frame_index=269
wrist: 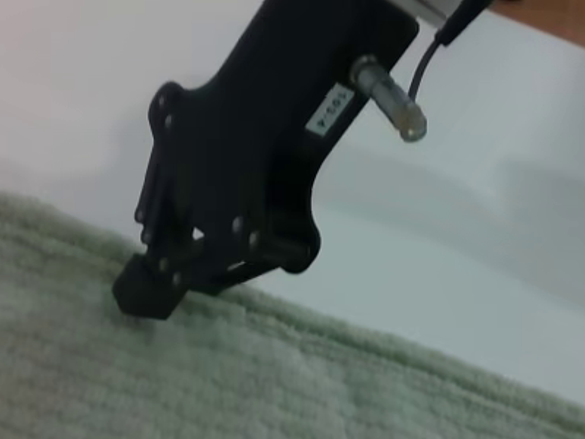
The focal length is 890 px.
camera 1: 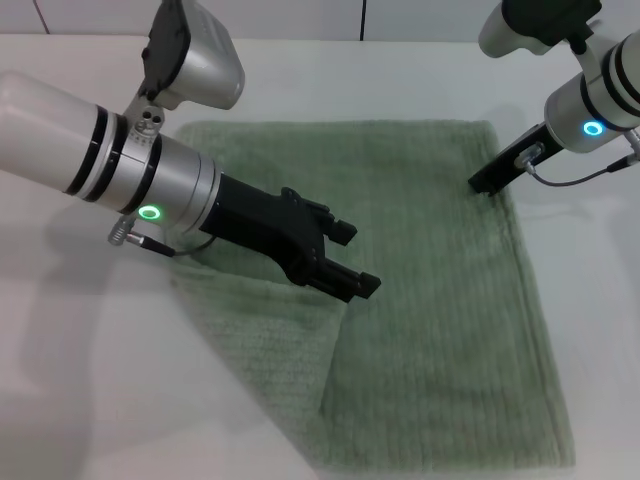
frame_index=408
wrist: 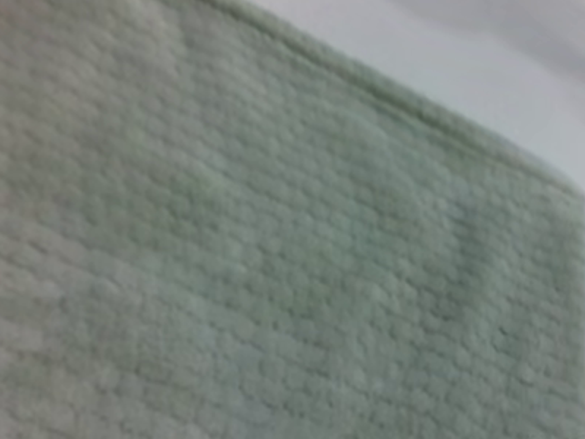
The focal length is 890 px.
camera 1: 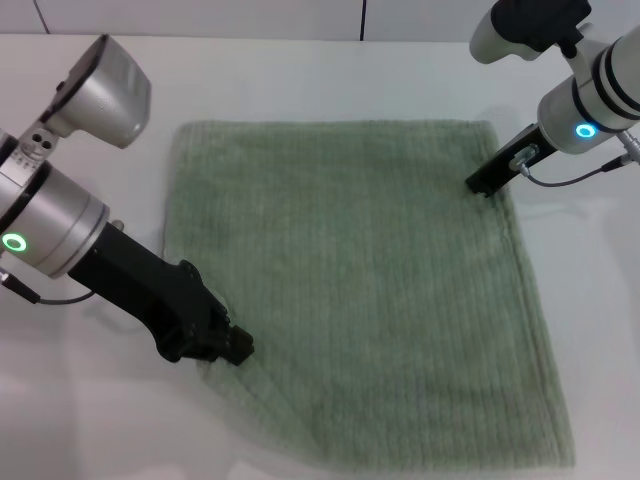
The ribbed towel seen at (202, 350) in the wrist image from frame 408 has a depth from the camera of 27.2 centimetres.
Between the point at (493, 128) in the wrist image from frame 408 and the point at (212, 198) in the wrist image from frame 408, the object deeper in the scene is the point at (493, 128) in the wrist image from frame 408.
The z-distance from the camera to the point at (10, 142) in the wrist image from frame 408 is 28.4 centimetres.
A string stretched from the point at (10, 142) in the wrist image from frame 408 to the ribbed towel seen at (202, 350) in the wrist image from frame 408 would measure 8.9 centimetres.
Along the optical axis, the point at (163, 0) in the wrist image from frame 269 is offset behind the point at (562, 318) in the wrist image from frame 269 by 15.5 centimetres.
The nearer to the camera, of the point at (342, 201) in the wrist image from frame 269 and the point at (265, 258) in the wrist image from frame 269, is the point at (265, 258) in the wrist image from frame 269.
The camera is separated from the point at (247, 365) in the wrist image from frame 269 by 31.8 centimetres.
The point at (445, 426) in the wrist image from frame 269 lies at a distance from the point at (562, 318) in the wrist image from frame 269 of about 10.9 centimetres.
